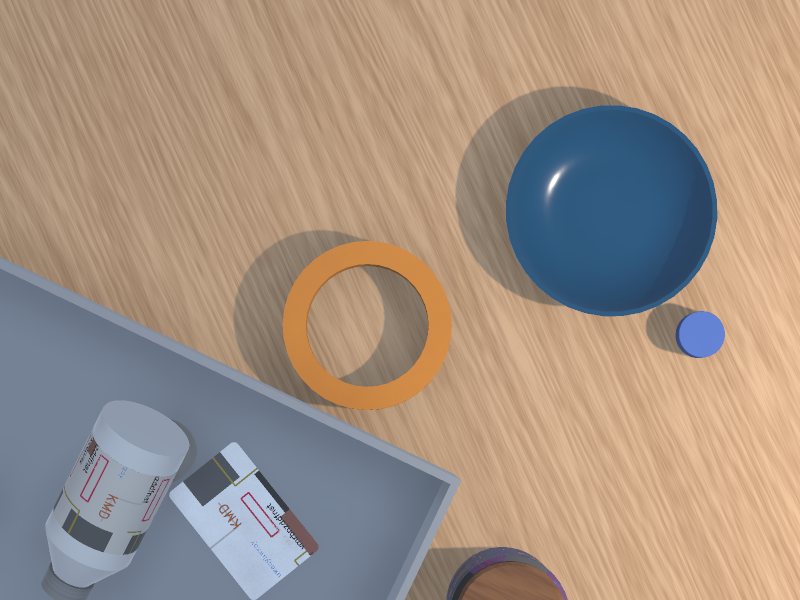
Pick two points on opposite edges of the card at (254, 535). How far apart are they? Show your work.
Actual size ≈ 8.5 cm
Edge pixels: (200, 467), (286, 574)
Size in the image = √((286 - 200)² + (574 - 467)²) = 137 px
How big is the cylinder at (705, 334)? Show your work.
Actual size ≈ 3.0 cm
Edge pixels: (676, 334), (724, 334)
Size in the image = 724 - 676 = 48 px
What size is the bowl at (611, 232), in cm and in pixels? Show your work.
Actual size ≈ 13.0 cm
Edge pixels: (611, 105), (611, 315)
Size in the image = 315 - 105 = 210 px
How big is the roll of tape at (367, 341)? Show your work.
Actual size ≈ 10.4 cm
Edge pixels: (367, 241), (367, 409)
Size in the image = 409 - 241 = 168 px
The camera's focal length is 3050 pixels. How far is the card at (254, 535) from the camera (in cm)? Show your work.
Depth = focal length · actual size / size in the image = 3050 · 8.5 / 137 = 189.2 cm
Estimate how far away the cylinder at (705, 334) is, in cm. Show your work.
Depth = focal length · actual size / size in the image = 3050 · 3.0 / 48 = 190.6 cm
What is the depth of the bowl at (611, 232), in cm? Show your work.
Depth = focal length · actual size / size in the image = 3050 · 13.0 / 210 = 188.8 cm
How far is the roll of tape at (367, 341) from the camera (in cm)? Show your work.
Depth = focal length · actual size / size in the image = 3050 · 10.4 / 168 = 188.8 cm
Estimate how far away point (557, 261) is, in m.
1.90
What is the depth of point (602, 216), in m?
1.91
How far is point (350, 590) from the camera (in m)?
1.90
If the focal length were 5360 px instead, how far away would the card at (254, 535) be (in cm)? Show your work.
Depth = focal length · actual size / size in the image = 5360 · 8.5 / 137 = 332.6 cm
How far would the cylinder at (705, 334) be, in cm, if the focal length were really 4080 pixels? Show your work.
Depth = focal length · actual size / size in the image = 4080 · 3.0 / 48 = 255.0 cm
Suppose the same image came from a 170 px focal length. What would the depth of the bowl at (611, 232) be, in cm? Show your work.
Depth = focal length · actual size / size in the image = 170 · 13.0 / 210 = 10.5 cm
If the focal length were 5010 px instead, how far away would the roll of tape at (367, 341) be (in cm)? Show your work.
Depth = focal length · actual size / size in the image = 5010 · 10.4 / 168 = 310.1 cm
